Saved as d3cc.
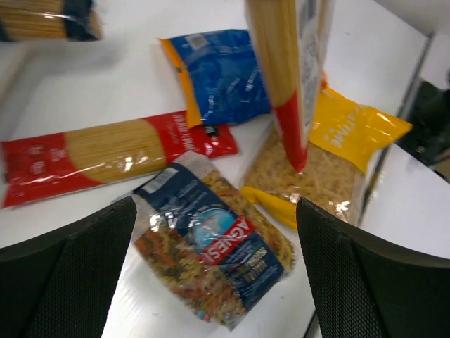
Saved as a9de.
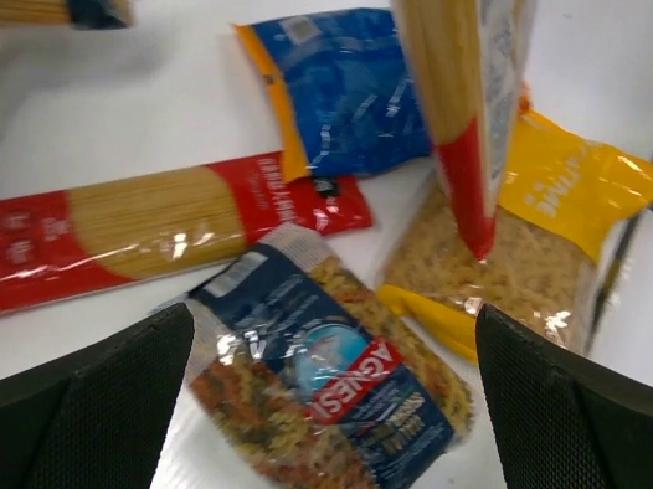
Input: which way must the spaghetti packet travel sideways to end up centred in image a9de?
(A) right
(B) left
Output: A
